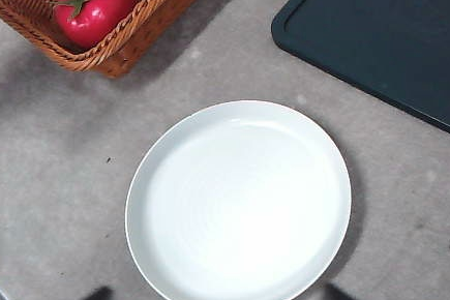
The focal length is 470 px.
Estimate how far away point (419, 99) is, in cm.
37.4
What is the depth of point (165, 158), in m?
0.42
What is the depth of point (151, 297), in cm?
37.9
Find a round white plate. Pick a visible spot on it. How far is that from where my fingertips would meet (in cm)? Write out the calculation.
Where the fingertips would meet: pixel (218, 299), depth ~ 12.3 cm
Round white plate: pixel (240, 199), depth ~ 38.6 cm
Forward = object depth - fingertip depth = 38.6 - 12.3 = 26.3 cm
Right of the fingertips ~ 2.0 cm
Down from the fingertips ~ -2.0 cm
Total distance = sqrt(forward**2 + right**2 + down**2) = sqrt(26.3**2 + 2.0**2 + (-2.0)**2) = 26.5 cm
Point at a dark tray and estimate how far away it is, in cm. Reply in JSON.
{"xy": [426, 24], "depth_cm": 40.1}
